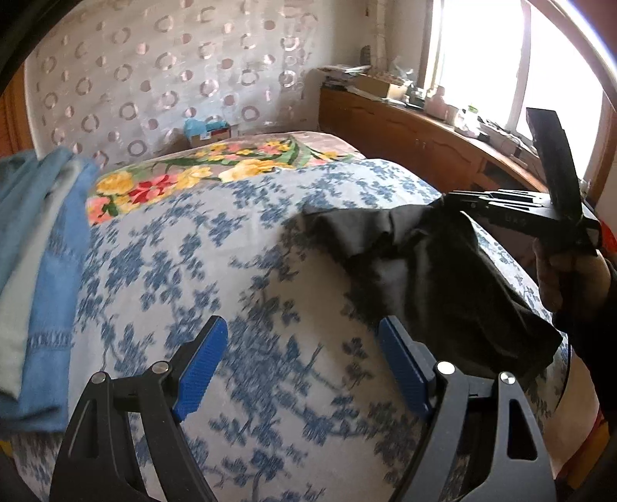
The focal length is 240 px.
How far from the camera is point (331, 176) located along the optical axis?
0.339 meters

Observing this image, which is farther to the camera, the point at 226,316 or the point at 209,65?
the point at 209,65

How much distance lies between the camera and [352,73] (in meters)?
1.412

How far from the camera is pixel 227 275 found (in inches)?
7.99

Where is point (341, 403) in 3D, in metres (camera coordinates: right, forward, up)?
(0.026, 0.136, -0.093)

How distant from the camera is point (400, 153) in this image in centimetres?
133.9

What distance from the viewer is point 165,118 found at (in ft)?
4.347

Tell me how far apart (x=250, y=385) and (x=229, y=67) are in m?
1.964

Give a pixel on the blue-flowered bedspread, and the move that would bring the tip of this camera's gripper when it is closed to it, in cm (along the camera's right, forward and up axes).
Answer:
(231, 270), offset (-6.2, 7.6, 2.6)

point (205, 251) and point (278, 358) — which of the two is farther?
point (205, 251)

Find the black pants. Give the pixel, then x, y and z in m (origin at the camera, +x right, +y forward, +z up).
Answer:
(436, 278), at (0.117, 0.185, -0.015)

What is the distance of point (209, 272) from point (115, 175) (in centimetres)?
110.6

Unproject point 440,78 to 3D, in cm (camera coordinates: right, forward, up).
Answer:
(107.0, 120.3, 140.6)

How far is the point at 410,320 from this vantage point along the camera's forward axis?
16.8 cm

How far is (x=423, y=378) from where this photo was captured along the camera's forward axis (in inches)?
2.63

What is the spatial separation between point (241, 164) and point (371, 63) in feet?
5.183

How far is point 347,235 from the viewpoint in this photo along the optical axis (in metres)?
0.204

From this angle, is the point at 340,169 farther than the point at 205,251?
Yes

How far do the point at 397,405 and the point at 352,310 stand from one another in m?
0.084
